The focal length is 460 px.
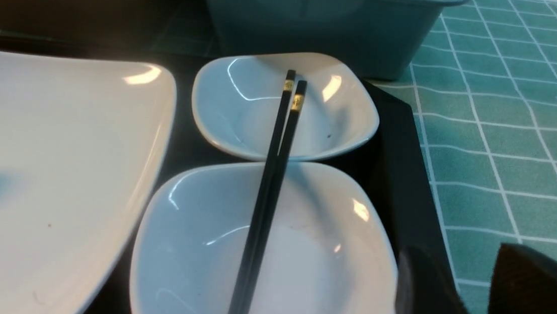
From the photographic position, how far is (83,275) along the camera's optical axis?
23.9 cm

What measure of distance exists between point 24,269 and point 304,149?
0.603 ft

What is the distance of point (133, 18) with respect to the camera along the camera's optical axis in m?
0.390

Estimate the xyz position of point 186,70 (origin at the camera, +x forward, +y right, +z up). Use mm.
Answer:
(374, -74, 70)

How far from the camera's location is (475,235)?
0.283 meters

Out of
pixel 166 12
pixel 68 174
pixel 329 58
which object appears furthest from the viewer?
pixel 166 12

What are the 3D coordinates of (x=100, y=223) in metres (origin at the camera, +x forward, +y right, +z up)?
(0.267, -0.101, -0.038)

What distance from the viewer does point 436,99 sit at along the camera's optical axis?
0.392 metres

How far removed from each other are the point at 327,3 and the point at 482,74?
0.182 m

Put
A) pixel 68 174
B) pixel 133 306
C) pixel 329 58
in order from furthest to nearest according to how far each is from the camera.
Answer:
pixel 329 58 > pixel 68 174 > pixel 133 306

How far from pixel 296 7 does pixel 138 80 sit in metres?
0.130

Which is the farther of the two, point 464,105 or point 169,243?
point 464,105

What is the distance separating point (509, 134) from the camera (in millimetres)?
362

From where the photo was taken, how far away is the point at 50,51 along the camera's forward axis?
1.282 ft

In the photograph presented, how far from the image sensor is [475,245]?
27.7cm

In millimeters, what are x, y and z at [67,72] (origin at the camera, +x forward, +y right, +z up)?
(355, -159, 64)

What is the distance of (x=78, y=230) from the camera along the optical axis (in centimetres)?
26.3

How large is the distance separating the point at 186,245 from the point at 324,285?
80 millimetres

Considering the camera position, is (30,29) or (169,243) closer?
(169,243)

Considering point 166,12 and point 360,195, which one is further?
point 166,12

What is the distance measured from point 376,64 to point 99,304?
28.4 centimetres

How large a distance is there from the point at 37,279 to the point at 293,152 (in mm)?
170

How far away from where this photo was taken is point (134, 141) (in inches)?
12.41
